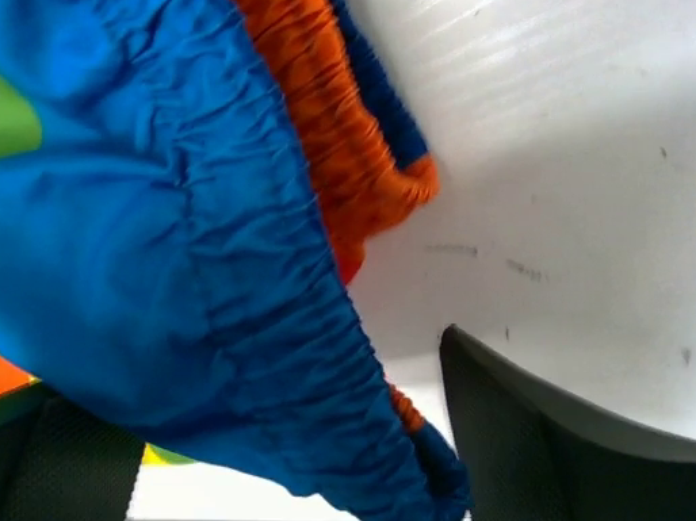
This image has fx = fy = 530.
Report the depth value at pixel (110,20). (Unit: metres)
Maybe 0.109 metres.
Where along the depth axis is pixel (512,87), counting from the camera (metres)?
The camera is 0.130 metres from pixel (512,87).
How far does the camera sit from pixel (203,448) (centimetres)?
I'd say 11.2 centimetres.
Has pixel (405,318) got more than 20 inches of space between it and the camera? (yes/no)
no
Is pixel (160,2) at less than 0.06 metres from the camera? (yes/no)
no
